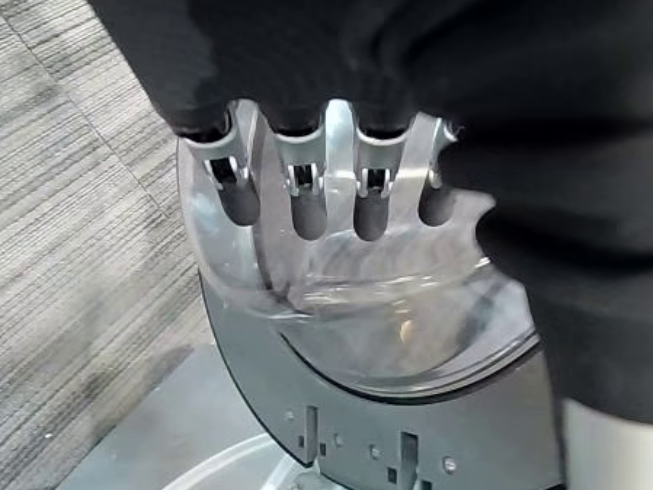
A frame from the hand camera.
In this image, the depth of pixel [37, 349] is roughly 0.508 m.
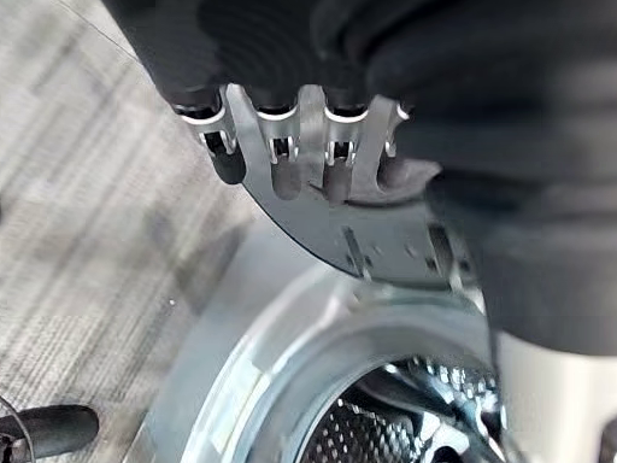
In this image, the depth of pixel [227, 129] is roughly 0.141 m.
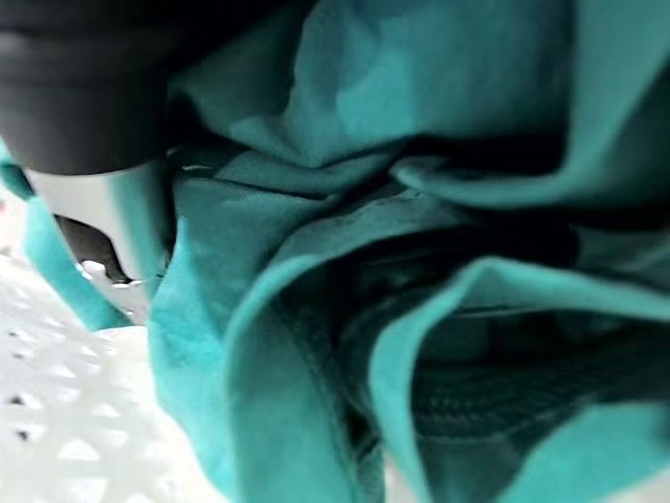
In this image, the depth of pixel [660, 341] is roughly 0.075 m.
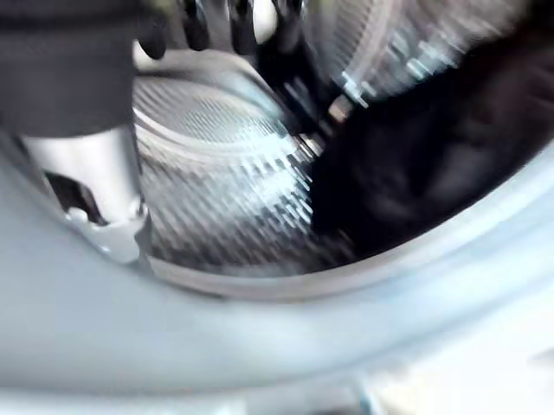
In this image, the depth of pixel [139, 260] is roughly 0.084 m.
